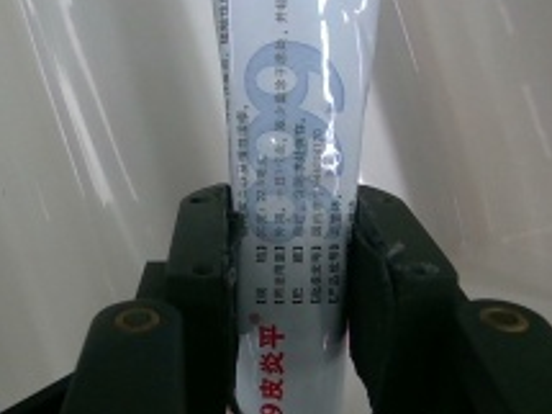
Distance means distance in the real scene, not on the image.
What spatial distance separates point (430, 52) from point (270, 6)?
168 millimetres

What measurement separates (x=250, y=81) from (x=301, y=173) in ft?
0.05

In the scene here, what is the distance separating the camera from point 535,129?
0.716ft

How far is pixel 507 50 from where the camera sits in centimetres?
22.3

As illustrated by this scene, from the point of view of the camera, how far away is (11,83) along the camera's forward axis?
20.6 centimetres

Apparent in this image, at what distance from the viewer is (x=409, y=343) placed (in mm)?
79

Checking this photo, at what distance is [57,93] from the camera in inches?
8.79

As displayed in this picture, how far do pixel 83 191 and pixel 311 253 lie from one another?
16.1 centimetres

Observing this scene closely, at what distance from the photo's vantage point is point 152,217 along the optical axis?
230 millimetres

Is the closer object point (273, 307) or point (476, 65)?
point (273, 307)

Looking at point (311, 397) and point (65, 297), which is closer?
point (311, 397)

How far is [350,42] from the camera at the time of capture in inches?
3.28

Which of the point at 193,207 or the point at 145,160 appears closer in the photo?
the point at 193,207

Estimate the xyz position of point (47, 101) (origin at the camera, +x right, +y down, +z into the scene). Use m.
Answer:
(-0.093, -0.043, 0.222)

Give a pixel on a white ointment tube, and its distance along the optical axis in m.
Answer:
(291, 88), 0.084 m

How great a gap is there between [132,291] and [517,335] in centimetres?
18.4

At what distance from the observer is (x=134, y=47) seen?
225 mm

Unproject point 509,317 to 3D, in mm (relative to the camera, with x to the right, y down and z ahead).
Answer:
(31, 15, 75)
